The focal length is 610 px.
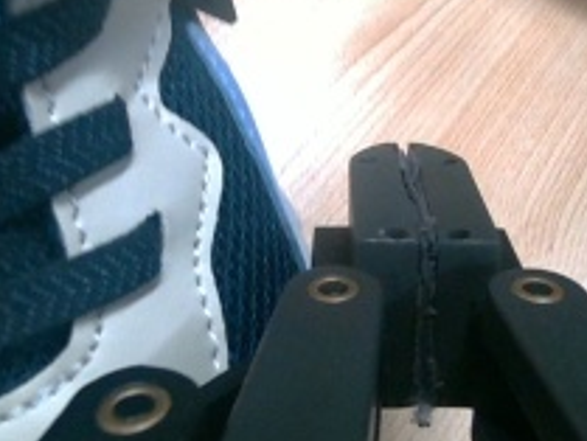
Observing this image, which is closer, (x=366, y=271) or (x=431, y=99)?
(x=366, y=271)

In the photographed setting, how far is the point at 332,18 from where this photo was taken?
0.160 meters

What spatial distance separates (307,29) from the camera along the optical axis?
158 millimetres

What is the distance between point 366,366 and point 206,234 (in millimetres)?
28

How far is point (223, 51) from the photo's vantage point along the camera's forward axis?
15.1 cm

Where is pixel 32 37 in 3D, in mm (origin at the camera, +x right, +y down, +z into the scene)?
(-26, -18, 63)

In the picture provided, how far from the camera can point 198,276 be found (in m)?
0.078

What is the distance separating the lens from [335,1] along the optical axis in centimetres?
16.3

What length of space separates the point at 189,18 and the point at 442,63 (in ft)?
0.305

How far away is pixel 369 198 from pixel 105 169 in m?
0.039

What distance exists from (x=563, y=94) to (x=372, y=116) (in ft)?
0.191

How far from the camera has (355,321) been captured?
69mm

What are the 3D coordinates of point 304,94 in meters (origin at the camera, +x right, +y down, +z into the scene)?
(0.003, -0.031, 0.150)

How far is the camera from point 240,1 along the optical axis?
15.8 cm

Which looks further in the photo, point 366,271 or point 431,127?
point 431,127

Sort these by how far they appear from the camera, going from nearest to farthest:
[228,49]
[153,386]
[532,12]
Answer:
[153,386]
[228,49]
[532,12]

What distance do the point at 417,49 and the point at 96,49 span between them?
0.361 ft

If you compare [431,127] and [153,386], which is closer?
[153,386]

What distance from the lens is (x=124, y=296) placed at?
0.233 ft

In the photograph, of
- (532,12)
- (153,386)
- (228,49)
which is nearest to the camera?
(153,386)

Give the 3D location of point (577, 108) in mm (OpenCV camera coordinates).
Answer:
(79, -31, 162)

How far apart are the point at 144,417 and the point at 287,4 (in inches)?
5.00

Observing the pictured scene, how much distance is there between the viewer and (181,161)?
76 mm
